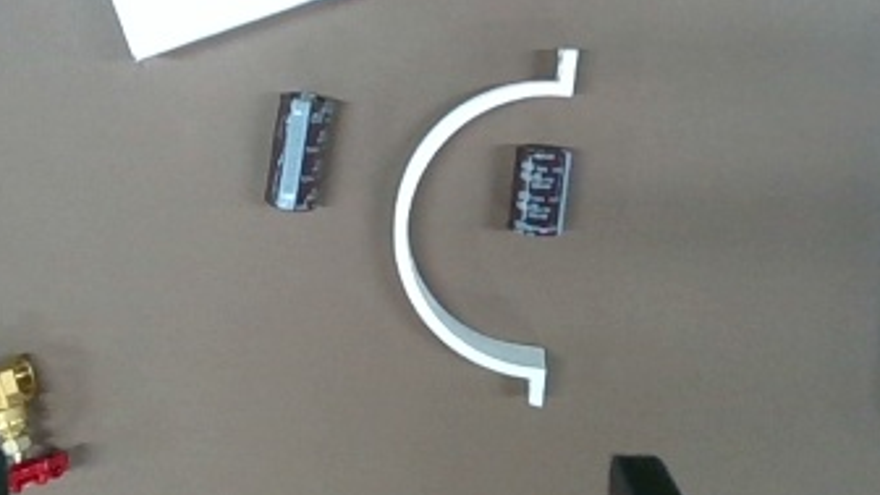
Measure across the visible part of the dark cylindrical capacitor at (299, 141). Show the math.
Physical span ≈ 6.4 cm
Endpoints: (285, 207), (311, 92)
Apparent span = √((311 - 285)² + (207 - 92)²) = 118 px
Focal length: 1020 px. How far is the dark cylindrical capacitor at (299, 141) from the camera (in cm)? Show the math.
Depth = focal length × physical span / apparent span = 1020 × 6.4 / 118 = 55.3 cm
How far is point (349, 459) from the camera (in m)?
0.603
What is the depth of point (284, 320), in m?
0.592
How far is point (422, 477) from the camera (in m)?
0.602
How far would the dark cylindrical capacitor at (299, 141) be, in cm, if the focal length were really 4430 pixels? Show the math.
Depth = focal length × physical span / apparent span = 4430 × 6.4 / 118 = 240.3 cm
